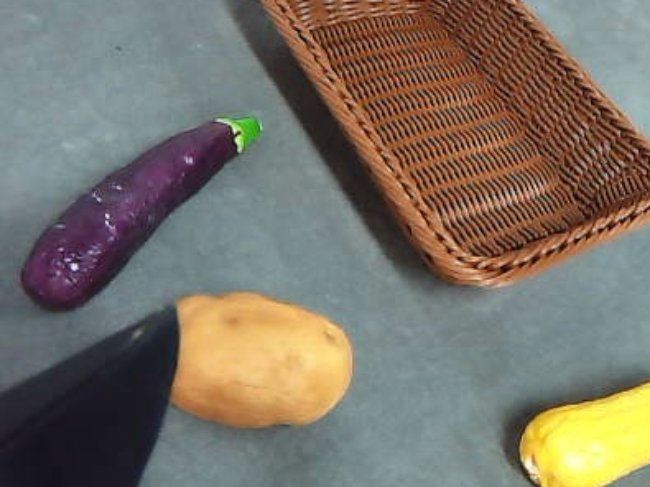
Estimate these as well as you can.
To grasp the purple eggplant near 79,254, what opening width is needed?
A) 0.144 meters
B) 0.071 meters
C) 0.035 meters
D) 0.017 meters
C

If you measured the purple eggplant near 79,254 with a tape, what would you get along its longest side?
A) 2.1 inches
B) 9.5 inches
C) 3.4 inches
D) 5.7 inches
D

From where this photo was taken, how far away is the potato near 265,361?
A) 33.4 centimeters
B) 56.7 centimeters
A

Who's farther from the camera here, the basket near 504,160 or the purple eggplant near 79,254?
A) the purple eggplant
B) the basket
B

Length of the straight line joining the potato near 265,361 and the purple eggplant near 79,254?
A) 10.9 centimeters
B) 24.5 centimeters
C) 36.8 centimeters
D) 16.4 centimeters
A

